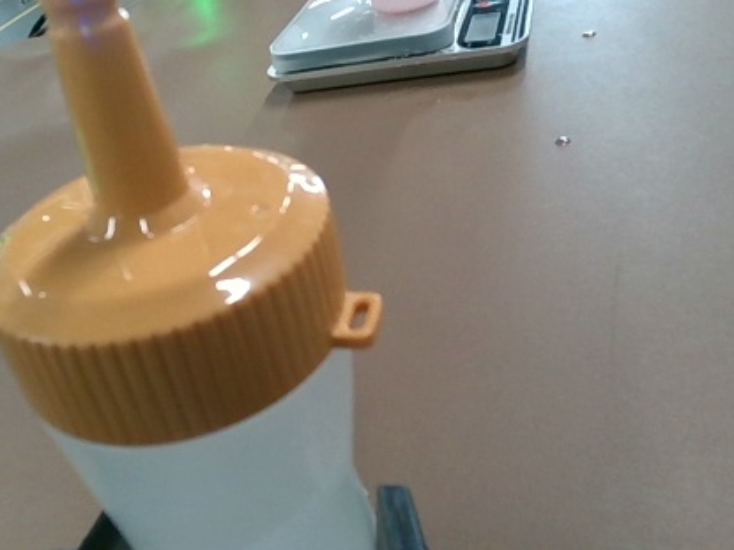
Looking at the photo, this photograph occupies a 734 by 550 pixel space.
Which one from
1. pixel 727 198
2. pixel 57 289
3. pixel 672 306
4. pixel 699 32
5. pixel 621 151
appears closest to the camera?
pixel 57 289

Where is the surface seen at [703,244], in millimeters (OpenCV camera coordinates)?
(148, -13, 313)

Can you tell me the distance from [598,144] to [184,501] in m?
0.357

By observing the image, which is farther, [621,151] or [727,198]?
[621,151]

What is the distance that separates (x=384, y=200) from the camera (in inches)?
15.61

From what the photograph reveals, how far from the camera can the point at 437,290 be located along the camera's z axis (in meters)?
0.324

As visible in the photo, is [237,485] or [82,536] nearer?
[237,485]

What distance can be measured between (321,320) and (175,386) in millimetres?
21

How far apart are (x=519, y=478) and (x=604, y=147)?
22.4 cm

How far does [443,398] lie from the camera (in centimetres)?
27.2

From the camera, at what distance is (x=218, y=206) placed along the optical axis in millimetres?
89

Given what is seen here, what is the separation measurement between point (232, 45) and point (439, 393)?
53.5cm

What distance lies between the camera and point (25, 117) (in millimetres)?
661

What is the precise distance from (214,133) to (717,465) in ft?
1.363

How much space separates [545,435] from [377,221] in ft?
0.553

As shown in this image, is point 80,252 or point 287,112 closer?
point 80,252

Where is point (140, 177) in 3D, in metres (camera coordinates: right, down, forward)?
(-0.029, -0.012, 0.086)

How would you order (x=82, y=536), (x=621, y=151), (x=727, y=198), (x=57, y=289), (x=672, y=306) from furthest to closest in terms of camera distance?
1. (x=621, y=151)
2. (x=727, y=198)
3. (x=672, y=306)
4. (x=82, y=536)
5. (x=57, y=289)

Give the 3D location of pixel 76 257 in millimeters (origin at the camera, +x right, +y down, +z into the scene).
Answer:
(-37, -2, 84)

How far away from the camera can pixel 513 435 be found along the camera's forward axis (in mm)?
252

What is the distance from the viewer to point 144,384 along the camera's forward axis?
0.079 m

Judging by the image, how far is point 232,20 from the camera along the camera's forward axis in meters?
0.768

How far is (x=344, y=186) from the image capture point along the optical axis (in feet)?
1.376
